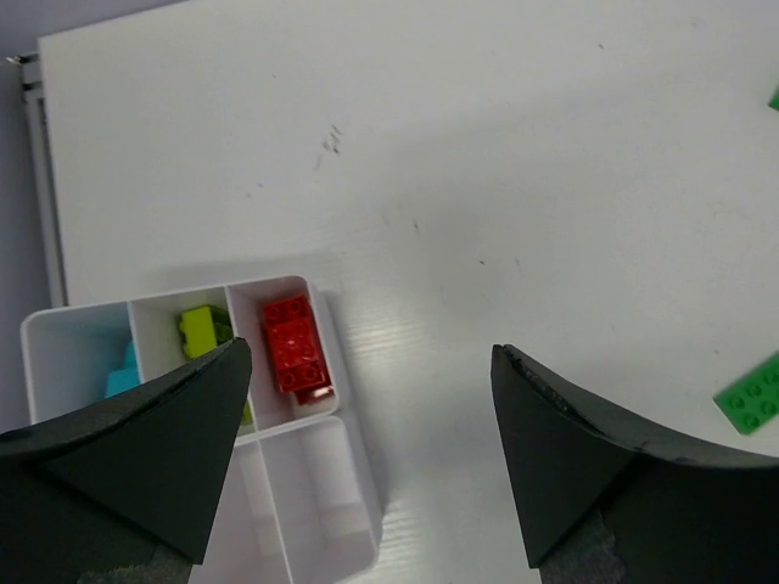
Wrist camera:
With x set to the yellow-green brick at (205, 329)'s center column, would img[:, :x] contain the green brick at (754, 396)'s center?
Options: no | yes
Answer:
no
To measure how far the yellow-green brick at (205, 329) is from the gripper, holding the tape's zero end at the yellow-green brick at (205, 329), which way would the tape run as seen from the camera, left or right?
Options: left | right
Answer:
right
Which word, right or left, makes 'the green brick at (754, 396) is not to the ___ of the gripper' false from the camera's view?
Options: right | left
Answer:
right
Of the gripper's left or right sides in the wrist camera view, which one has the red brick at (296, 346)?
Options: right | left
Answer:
left
